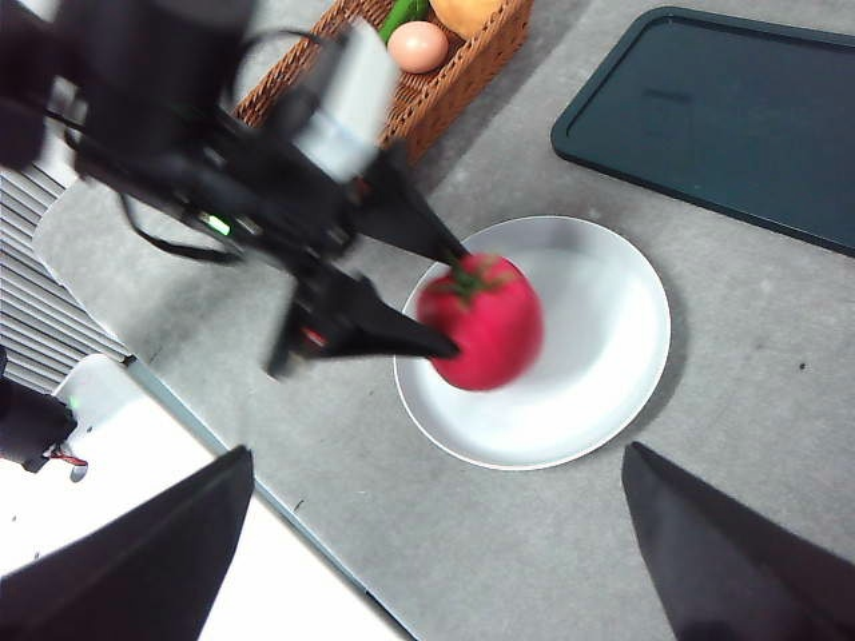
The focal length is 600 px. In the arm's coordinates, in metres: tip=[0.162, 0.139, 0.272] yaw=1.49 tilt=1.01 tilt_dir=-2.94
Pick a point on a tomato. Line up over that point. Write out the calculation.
Tomato: pixel (481, 322)
Going straight down, the gripper lands at: (627, 618)
Error right in the picture ≈ -0.038 m
Error up in the picture ≈ 0.128 m
Picture right, in the arm's axes = (cos(yaw), sin(yaw)) = (cos(1.49), sin(1.49)) = (0.081, 0.997)
Picture up, in the arm's axes = (-sin(yaw), cos(yaw)) = (-0.997, 0.081)
Move = error right * picture right + error up * picture up = -0.038 * (0.081, 0.997) + 0.128 * (-0.997, 0.081) = (-0.131, -0.028) m
New position = tip + move = (0.162, 0.139) + (-0.131, -0.028) = (0.031, 0.111) m
Length of the move = sqrt((-0.131)^2 + (-0.028)^2) = 0.134 m
Lined up before moving (within 0.02 m)? 0.134 >= 0.02, so no
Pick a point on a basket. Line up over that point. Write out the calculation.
Basket: pixel (446, 80)
Going straight down, the gripper lands at: (627, 618)
Error right in the picture ≈ -0.069 m
Error up in the picture ≈ 0.377 m
Picture right, in the arm's axes = (cos(yaw), sin(yaw)) = (cos(1.49), sin(1.49)) = (0.081, 0.997)
Picture up, in the arm's axes = (-sin(yaw), cos(yaw)) = (-0.997, 0.081)
Move = error right * picture right + error up * picture up = -0.069 * (0.081, 0.997) + 0.377 * (-0.997, 0.081) = (-0.381, -0.038) m
New position = tip + move = (0.162, 0.139) + (-0.381, -0.038) = (-0.219, 0.101) m
Length of the move = sqrt((-0.381)^2 + (-0.038)^2) = 0.383 m
Lined up before moving (within 0.02 m)? 0.383 >= 0.02, so no
